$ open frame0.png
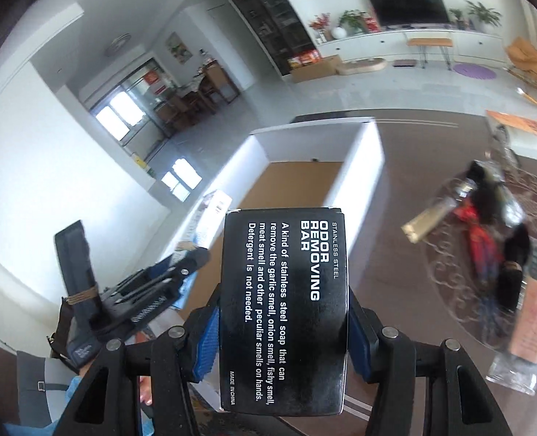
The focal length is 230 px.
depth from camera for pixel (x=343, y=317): about 3.4 inches
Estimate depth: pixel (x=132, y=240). about 73.2 inches
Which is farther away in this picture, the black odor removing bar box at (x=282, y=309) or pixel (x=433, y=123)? pixel (x=433, y=123)
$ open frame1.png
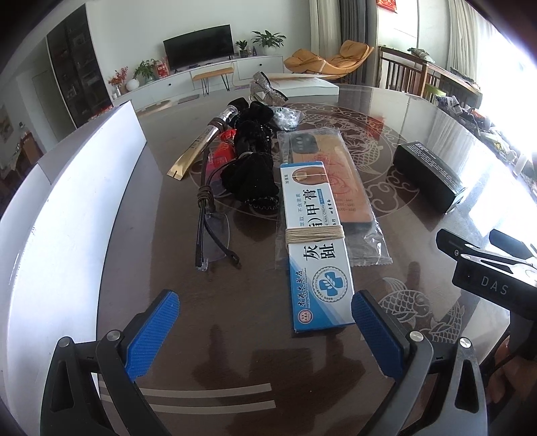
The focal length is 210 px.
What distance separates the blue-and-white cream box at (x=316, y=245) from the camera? about 5.7 inches
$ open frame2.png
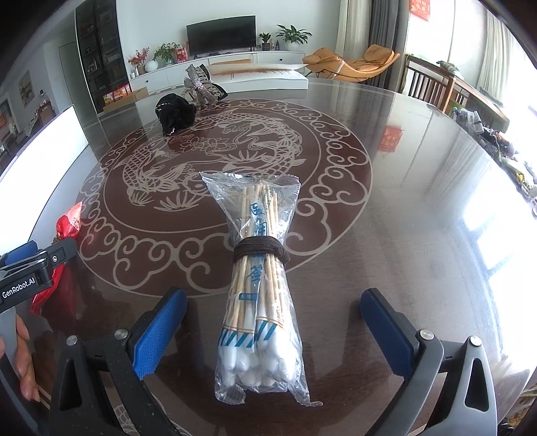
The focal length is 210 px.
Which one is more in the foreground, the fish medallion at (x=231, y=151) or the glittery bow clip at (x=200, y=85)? the fish medallion
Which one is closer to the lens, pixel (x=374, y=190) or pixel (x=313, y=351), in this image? pixel (x=313, y=351)
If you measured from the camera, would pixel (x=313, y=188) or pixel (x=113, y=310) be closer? pixel (x=113, y=310)
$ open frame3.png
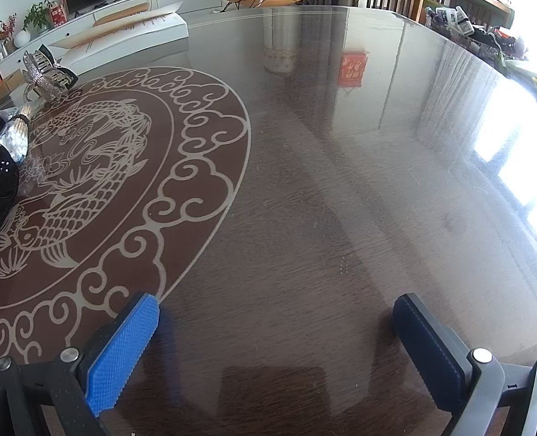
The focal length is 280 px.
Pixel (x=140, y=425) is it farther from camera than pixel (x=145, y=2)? no
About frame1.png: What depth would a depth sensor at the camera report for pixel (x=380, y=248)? about 6.5 inches
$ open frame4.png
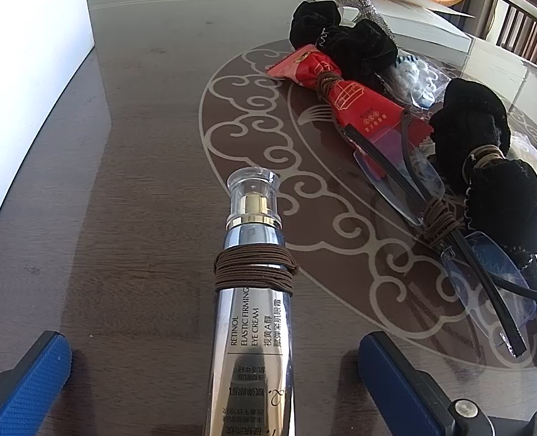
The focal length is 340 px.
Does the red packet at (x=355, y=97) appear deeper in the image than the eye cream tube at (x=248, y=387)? yes
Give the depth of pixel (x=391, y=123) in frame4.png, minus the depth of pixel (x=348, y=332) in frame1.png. 1.9 inches
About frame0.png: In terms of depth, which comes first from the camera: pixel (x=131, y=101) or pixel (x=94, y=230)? pixel (x=94, y=230)
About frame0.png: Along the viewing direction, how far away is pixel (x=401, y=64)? about 70.0 inches
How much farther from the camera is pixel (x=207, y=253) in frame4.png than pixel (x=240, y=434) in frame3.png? 2.1 inches
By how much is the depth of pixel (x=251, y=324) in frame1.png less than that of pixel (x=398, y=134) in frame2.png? 4.3 inches
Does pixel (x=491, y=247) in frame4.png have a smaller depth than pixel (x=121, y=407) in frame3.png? no
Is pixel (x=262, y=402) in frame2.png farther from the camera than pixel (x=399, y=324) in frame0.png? no
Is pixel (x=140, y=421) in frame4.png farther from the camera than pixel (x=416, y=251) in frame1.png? no
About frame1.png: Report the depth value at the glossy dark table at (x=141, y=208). about 9.1 inches
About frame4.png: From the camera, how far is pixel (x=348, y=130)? about 6.9 inches
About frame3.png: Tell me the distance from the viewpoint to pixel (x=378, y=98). about 8.7 inches
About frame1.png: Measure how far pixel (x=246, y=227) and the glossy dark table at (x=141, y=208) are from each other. about 5.7 inches
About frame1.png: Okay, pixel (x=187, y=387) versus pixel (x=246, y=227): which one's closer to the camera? pixel (x=187, y=387)
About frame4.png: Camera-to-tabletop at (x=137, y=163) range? about 6.6 inches
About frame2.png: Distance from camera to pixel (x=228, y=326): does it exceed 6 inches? no
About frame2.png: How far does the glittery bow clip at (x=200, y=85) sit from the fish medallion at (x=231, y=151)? about 7.3 inches
